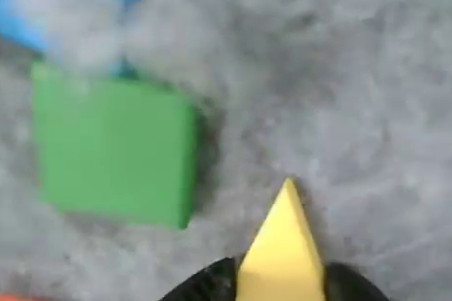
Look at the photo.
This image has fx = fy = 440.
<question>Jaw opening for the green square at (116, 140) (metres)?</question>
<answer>0.035 metres.</answer>
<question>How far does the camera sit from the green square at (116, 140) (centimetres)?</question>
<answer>9.7 centimetres.</answer>
